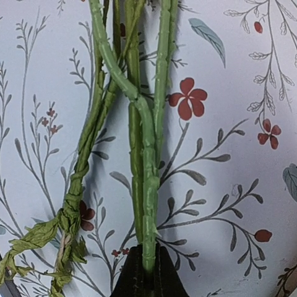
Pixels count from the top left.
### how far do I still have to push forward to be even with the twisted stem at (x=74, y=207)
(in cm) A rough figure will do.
1 cm

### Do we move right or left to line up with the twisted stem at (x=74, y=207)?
Left

